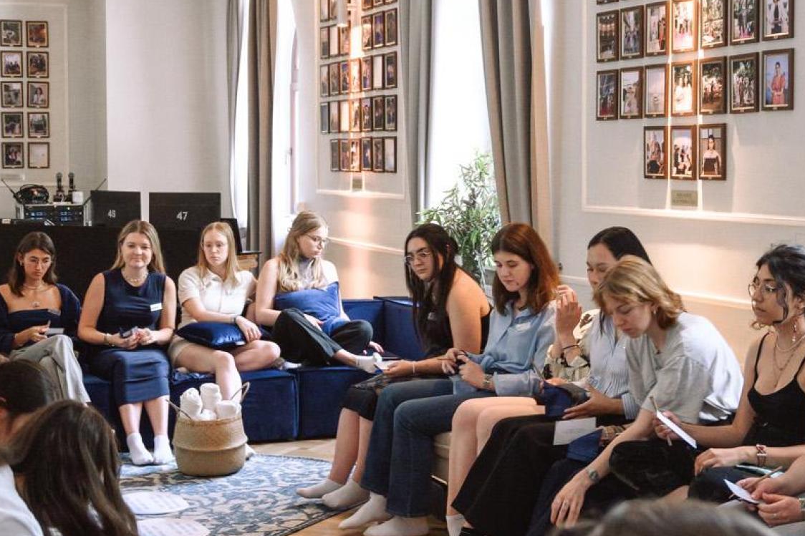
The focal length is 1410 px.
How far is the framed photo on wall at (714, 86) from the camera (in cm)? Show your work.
Edge pixels: (712, 58), (712, 115)
Physical span: about 25.5 cm
Span in the image = 115 - 58 = 57 px
Depth = focal length * physical span / span in the image = 1410 * 25.5 / 57 = 630.8 cm
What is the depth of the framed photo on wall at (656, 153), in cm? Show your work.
Edge pixels: (655, 126), (655, 180)
Physical span: about 26.1 cm
Span in the image = 180 - 126 = 54 px
Depth = focal length * physical span / span in the image = 1410 * 26.1 / 54 = 681.5 cm
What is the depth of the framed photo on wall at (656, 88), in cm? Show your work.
Edge pixels: (655, 66), (655, 118)
Physical span: about 25.1 cm
Span in the image = 118 - 66 = 52 px
Depth = focal length * physical span / span in the image = 1410 * 25.1 / 52 = 680.6 cm
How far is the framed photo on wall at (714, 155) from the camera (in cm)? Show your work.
Edge pixels: (713, 124), (712, 181)
Physical span: about 25.7 cm
Span in the image = sqrt((713 - 712)^2 + (181 - 124)^2) = 57 px
Depth = focal length * physical span / span in the image = 1410 * 25.7 / 57 = 635.7 cm
